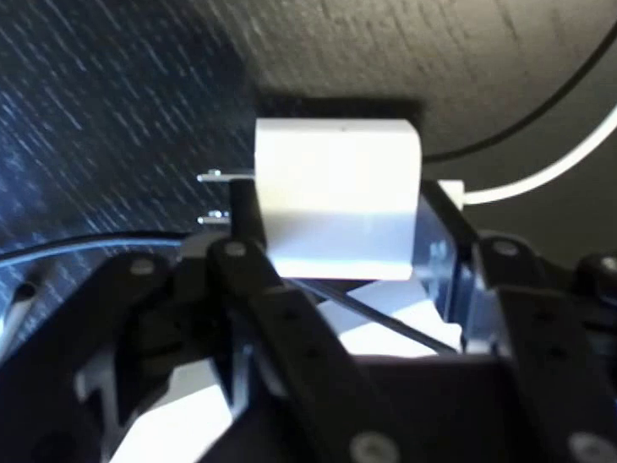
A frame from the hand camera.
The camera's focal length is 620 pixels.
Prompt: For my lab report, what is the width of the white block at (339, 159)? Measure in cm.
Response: 4.1 centimeters

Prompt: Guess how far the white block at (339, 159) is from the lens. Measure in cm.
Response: 15.8 centimeters

